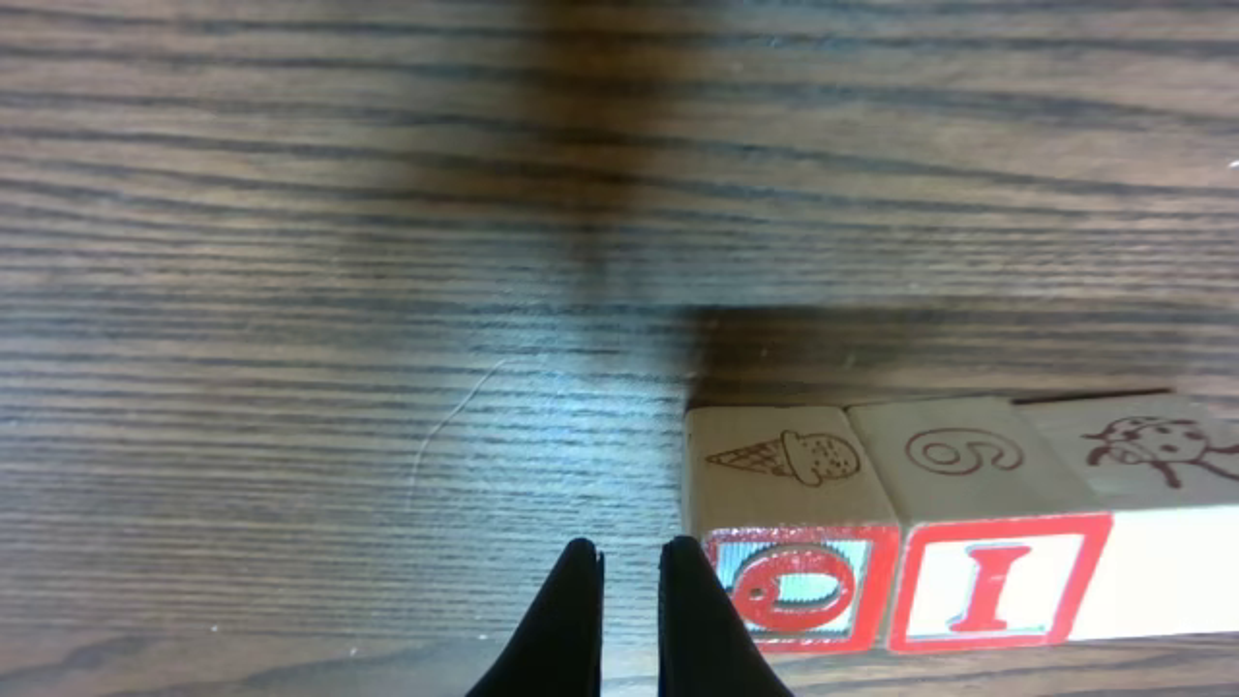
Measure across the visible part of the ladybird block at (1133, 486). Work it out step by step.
Physical size ≈ 3.9 cm
Endpoints: (1128, 397), (1143, 633)
Size in the image = √((1143 − 1128)² + (633 − 397)²) = 236 px
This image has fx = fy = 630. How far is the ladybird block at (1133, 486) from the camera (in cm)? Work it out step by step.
Depth = focal length × physical size ÷ size in the image = 630 × 3.9 ÷ 236 = 10.4 cm
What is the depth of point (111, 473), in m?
0.12
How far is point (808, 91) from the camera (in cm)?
9.0
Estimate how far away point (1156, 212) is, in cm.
9.8
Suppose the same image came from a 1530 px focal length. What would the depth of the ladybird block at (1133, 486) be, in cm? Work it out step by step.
Depth = focal length × physical size ÷ size in the image = 1530 × 3.9 ÷ 236 = 25.3 cm
